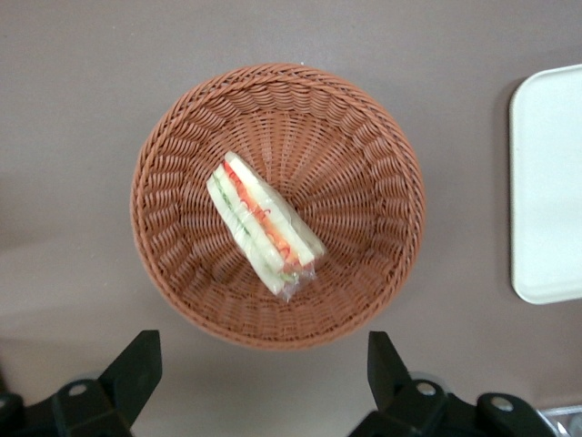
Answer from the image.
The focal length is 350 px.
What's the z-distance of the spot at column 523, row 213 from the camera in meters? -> 0.404 m
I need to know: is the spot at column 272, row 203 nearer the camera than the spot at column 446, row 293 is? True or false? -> true
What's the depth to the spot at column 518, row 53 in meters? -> 0.363 m
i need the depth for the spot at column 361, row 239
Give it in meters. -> 0.401 m
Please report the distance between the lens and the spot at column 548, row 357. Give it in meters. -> 0.455 m
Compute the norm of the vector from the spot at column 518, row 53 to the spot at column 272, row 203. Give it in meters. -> 0.301 m
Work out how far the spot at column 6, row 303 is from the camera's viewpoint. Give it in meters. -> 0.431 m
